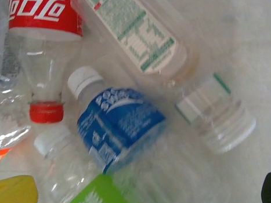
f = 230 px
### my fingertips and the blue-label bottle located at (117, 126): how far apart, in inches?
Distance is 3.0 in.

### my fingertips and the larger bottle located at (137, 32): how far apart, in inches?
Distance is 4.1 in.

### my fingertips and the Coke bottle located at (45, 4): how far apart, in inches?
Distance is 6.4 in.

